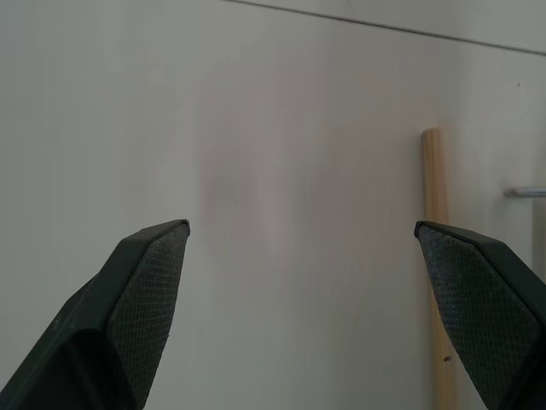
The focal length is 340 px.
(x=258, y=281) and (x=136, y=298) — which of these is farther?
(x=258, y=281)

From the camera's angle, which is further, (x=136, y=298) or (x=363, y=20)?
(x=363, y=20)

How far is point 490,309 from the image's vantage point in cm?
6.8

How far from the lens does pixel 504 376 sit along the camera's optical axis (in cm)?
6.3

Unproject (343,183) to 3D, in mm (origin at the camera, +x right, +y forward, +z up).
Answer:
(29, 141, 10)

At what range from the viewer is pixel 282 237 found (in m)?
0.14

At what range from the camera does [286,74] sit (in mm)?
142

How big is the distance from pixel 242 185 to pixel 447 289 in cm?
8.3

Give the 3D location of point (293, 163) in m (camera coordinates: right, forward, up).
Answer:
(0.008, 0.140, 0.018)

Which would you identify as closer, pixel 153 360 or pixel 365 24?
pixel 153 360

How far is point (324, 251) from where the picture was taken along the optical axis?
0.14 metres

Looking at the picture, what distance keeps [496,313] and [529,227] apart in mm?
99

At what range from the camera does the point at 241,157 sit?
13.9 centimetres

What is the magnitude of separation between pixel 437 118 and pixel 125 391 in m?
0.15

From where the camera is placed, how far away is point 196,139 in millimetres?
138

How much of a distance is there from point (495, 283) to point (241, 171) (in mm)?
96

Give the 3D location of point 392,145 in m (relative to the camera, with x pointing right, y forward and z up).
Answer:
(0.050, 0.142, 0.026)

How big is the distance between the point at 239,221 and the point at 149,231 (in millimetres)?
53

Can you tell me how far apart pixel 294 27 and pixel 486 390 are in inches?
5.56

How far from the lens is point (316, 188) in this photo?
0.460ft

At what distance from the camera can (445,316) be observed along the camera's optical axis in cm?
8.5
